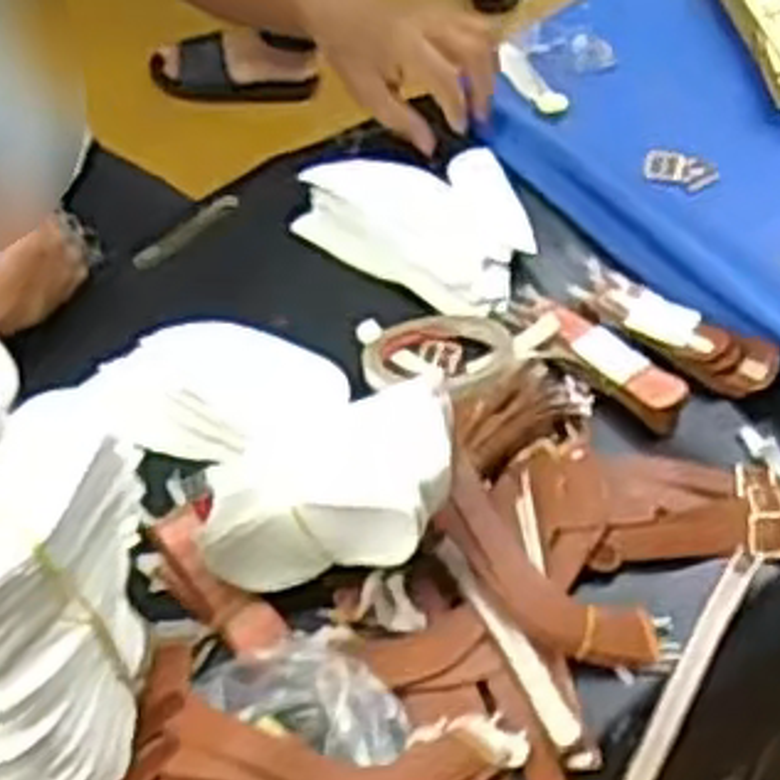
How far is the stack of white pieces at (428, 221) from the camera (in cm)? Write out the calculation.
Edge pixels: (290, 230), (534, 232)
Physical size ≈ 17.3 cm
Apparent size = √((534 - 290)² + (232 - 230)²) = 244 px
Focal length ≈ 1440 px
Depth = focal length · physical size / apparent size = 1440 · 17.3 / 244 = 102.1 cm
